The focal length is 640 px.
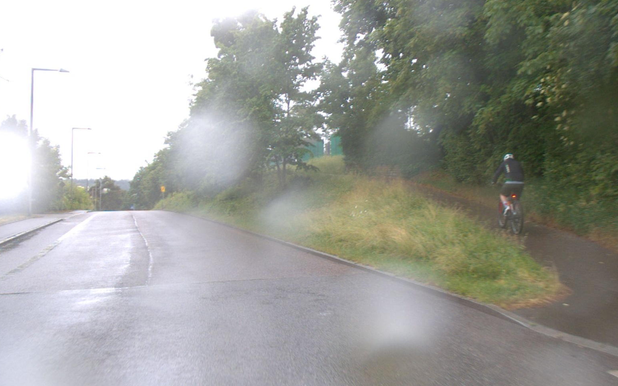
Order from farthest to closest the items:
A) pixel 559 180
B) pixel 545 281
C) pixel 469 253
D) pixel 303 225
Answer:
pixel 303 225
pixel 559 180
pixel 469 253
pixel 545 281

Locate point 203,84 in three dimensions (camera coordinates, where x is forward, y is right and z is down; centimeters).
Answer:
(4084, -660, -655)

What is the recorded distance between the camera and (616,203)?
1254cm

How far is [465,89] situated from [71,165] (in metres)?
47.8

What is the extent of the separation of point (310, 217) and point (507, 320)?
10.6 meters

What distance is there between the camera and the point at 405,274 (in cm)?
1043

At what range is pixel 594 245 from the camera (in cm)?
1169

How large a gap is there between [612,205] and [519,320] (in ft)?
23.7

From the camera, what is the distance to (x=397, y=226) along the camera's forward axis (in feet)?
42.7

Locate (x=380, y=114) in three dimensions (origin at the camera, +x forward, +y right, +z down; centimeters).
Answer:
(2927, 329, -341)

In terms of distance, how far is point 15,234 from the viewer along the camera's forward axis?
2171 cm

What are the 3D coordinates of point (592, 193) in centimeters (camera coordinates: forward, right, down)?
(1430, 642, 3)

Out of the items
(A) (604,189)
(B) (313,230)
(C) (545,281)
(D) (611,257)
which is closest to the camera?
(C) (545,281)

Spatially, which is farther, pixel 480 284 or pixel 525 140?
pixel 525 140

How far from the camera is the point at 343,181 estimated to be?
27.7 m

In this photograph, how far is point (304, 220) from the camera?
64.2ft

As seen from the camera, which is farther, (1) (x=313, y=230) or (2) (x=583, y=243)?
(1) (x=313, y=230)

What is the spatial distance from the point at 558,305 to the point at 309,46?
25875 mm

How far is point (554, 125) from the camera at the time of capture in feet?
55.7

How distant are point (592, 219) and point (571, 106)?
2.92 m

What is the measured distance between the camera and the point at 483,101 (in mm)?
20009

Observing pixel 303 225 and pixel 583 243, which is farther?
pixel 303 225

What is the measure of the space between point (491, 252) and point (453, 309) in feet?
6.92
